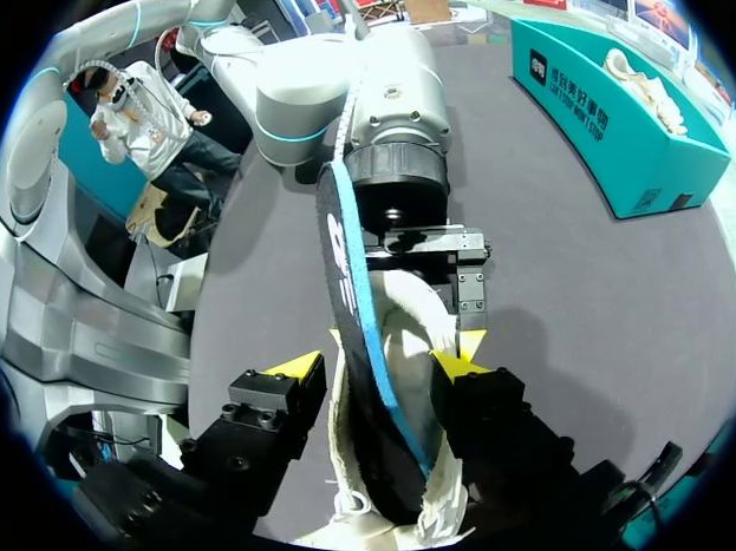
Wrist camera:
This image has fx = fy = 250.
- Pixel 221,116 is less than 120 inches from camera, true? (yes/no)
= Yes
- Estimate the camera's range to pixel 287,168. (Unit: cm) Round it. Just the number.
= 40
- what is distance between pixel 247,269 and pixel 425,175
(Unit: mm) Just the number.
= 298
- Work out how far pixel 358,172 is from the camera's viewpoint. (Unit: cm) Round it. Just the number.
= 13
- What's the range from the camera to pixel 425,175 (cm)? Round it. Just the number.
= 13
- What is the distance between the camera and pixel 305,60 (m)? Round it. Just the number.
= 0.17
